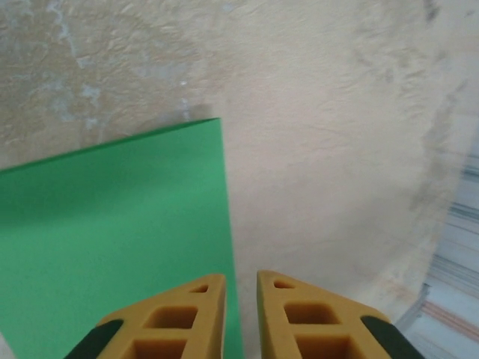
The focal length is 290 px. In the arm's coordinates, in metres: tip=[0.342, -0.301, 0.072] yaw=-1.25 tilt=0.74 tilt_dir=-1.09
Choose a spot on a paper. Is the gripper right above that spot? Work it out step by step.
Paper: pixel (112, 224)
Where the gripper would land: (159, 223)
Error right in the image ≈ -0.020 m
Error up in the image ≈ 0.007 m
Image right, in the arm's axes = (cos(yaw), sin(yaw)) = (cos(-1.25), sin(-1.25)) = (0.315, -0.949)
Image up, in the arm's axes = (-sin(yaw), cos(yaw)) = (0.949, 0.315)
Move = error right × image right + error up × image up = -0.020 × (0.315, -0.949) + 0.007 × (0.949, 0.315) = (0.000, 0.021) m
New position = tip + move = (0.342, -0.301) + (0.000, 0.021) = (0.342, -0.280) m
Length of the move = √(0.000² + 0.021²) = 0.021 m
Lined up (within 0.02 m)? 0.021 ≥ 0.02, so no
